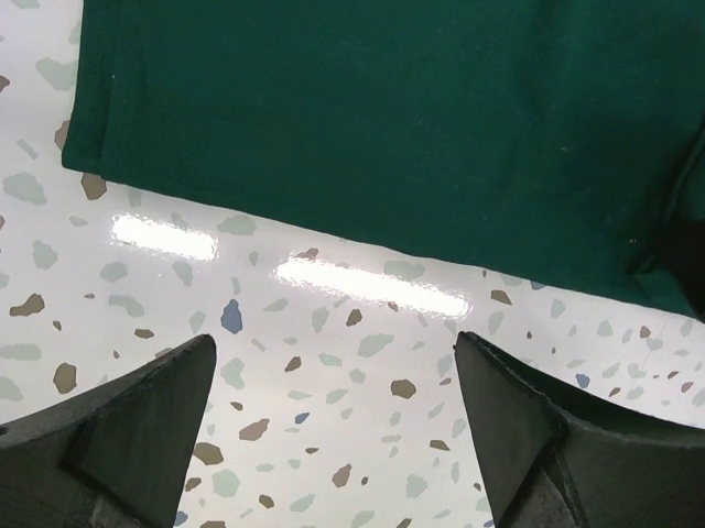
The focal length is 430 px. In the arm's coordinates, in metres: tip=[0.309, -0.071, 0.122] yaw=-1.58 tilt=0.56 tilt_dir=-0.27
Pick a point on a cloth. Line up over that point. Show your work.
Cloth: at (520, 138)
Spot straight below the gripper: (313, 254)
Offset right in the picture ≈ 0.121 m
Offset up in the picture ≈ 0.067 m
Picture right, in the arm's axes = (cos(yaw), sin(yaw)) = (cos(-1.58), sin(-1.58)) = (-0.009, -1.000)
Picture up, in the arm's axes = (-sin(yaw), cos(yaw)) = (1.000, -0.009)
Move = offset right · picture right + offset up · picture up = 0.121 · (-0.009, -1.000) + 0.067 · (1.000, -0.009) = (0.066, -0.122) m
Target = tip + move = (0.309, -0.071) + (0.066, -0.122) = (0.375, -0.193) m
Distance to move = √(0.066² + (-0.122)²) = 0.139 m
Lined up to begin with (within 0.02 m)? 0.139 ≥ 0.02, so no
